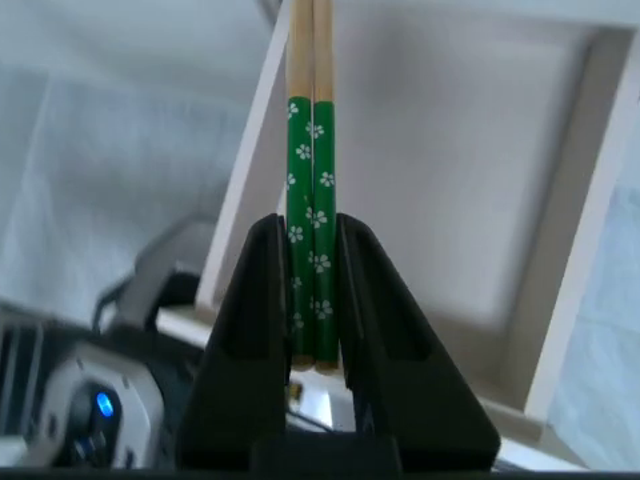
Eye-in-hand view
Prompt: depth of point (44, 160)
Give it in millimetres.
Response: Somewhere near 1164 mm.

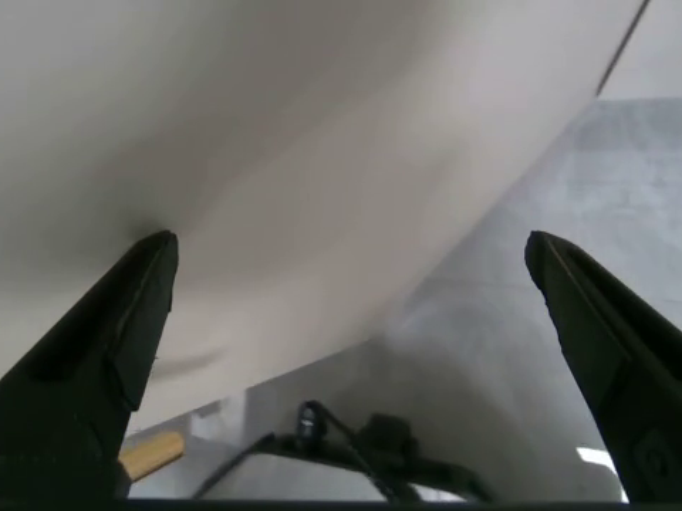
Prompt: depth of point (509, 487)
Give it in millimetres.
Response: Somewhere near 674 mm.

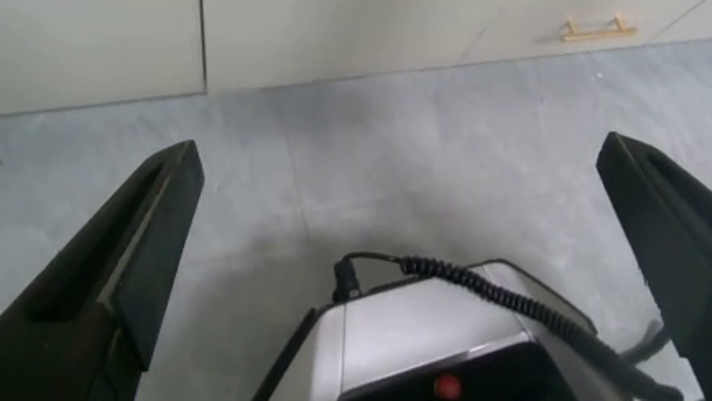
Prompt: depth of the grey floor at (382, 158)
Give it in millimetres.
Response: Somewhere near 925 mm.

